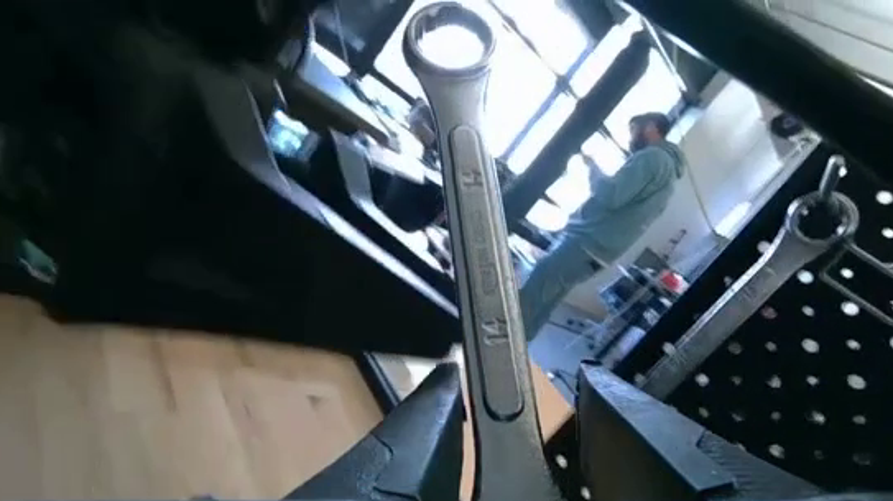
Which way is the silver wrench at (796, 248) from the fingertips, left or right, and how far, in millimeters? Probably 119 millimeters to the right.
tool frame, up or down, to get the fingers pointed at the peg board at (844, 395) It's down.
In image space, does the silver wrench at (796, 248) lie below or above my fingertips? The silver wrench at (796, 248) appears above the fingertips in the photo.
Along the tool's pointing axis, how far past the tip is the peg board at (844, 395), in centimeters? 13.4 centimeters along the approach axis.
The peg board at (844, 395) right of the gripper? Yes.
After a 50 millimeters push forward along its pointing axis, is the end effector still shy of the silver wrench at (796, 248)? Yes.
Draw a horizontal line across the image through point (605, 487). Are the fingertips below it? No.
